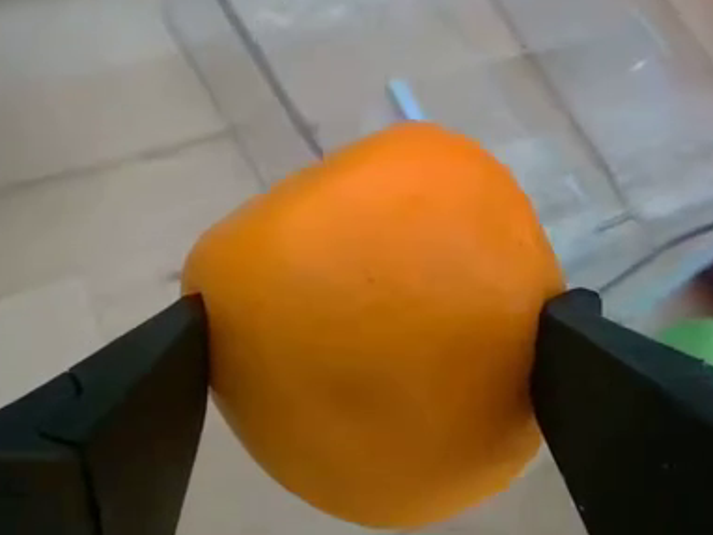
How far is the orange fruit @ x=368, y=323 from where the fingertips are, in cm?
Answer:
2.1 cm
